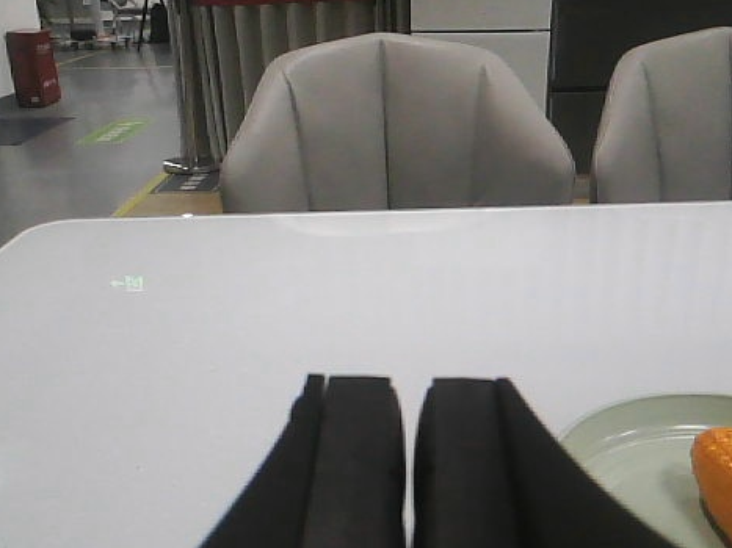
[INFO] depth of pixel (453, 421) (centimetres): 10
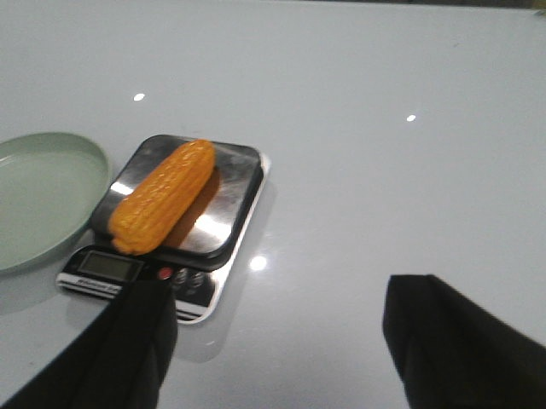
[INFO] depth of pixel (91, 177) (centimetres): 47
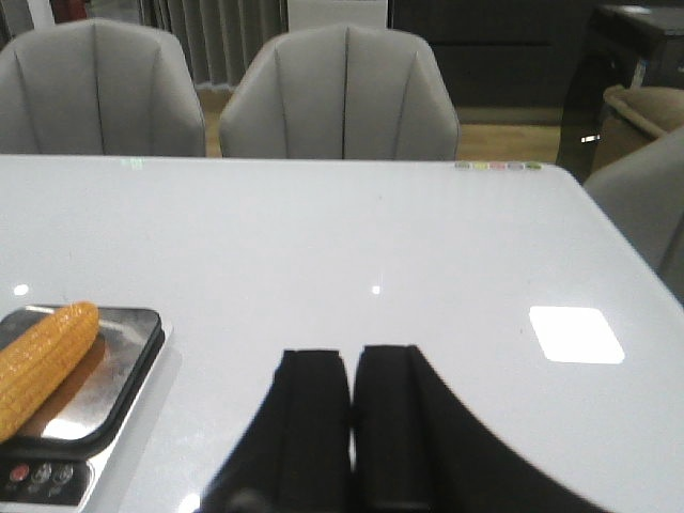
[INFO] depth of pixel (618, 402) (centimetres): 44
